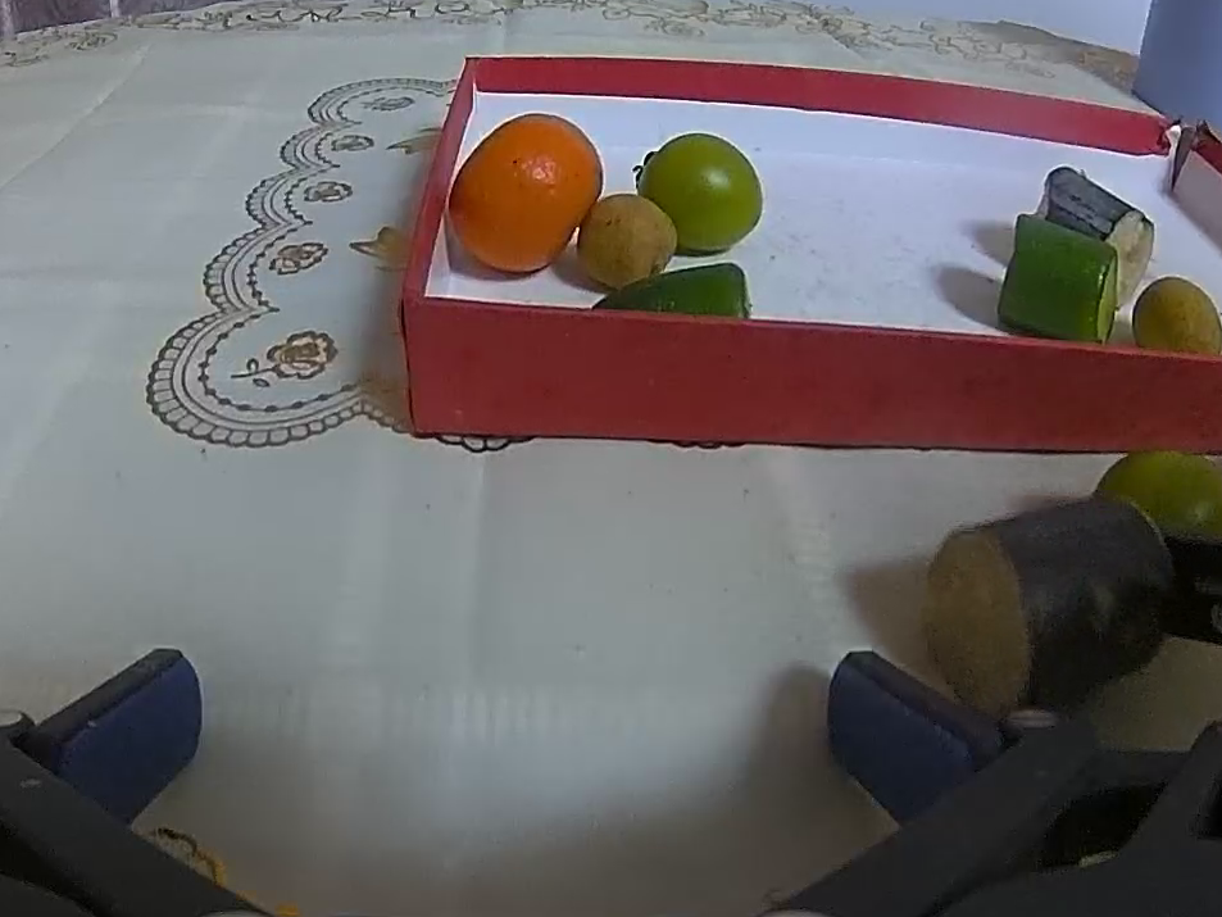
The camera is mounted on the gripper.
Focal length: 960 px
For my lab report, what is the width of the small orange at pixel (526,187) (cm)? 3.5 centimeters
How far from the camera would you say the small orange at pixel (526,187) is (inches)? 9.6 inches
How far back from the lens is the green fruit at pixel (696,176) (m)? 0.263 meters
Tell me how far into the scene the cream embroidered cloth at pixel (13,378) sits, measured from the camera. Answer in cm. 23.3 centimeters
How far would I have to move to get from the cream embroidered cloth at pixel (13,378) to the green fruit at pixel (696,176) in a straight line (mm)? 198 millimeters
